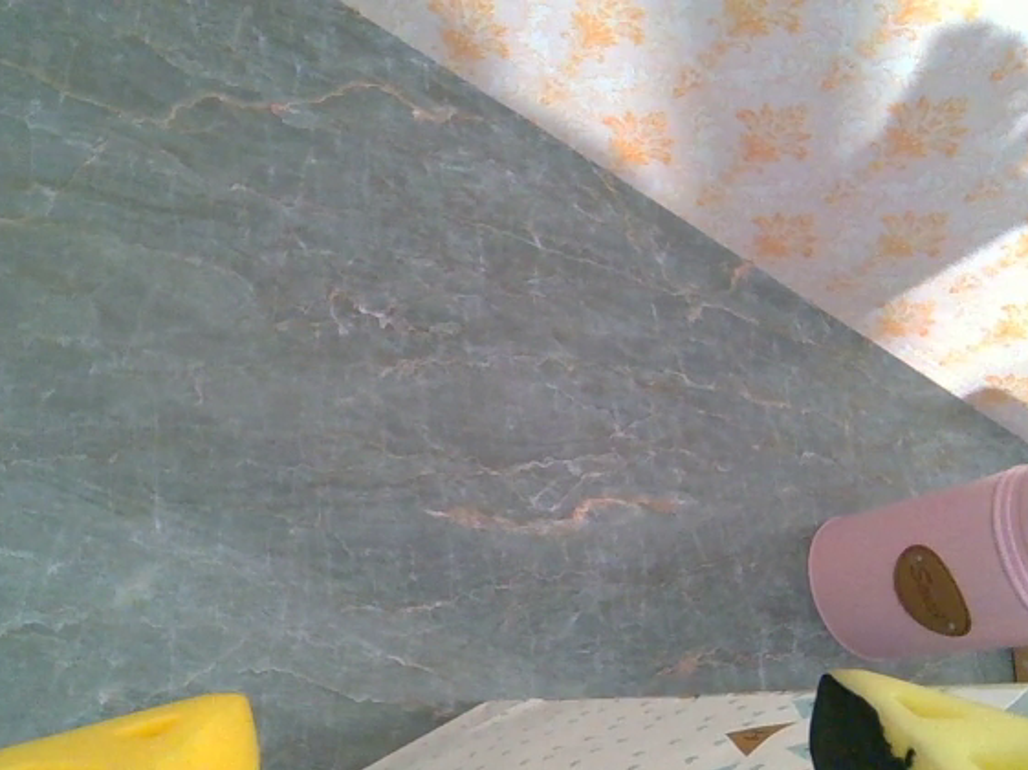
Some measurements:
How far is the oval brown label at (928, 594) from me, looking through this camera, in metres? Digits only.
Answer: 0.434
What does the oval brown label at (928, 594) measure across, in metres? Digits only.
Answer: 0.037
